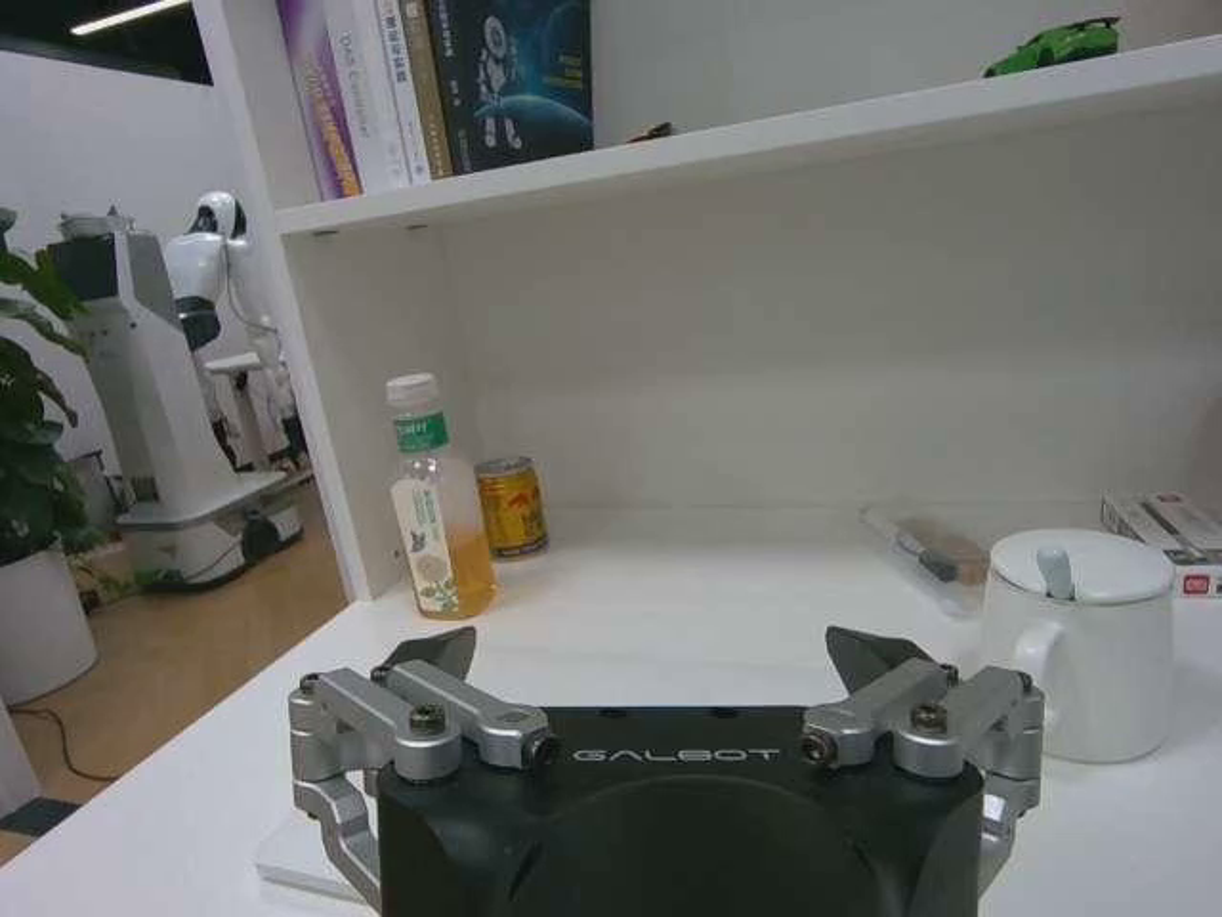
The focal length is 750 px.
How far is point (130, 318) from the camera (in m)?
2.486
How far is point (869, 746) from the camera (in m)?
0.138
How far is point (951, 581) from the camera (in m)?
0.563
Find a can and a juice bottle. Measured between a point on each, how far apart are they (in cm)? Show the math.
Can: pixel (510, 505), depth ≈ 71.5 cm
Juice bottle: pixel (436, 501), depth ≈ 59.6 cm
Offset in the image plane ≈ 4.4 cm
Depth offset = 71.5 − 59.6 = 11.9 cm
Straight-line distance = √(offset in the image plane² + depth offset²) = √(4.4² + 11.9²) = 12.7 cm
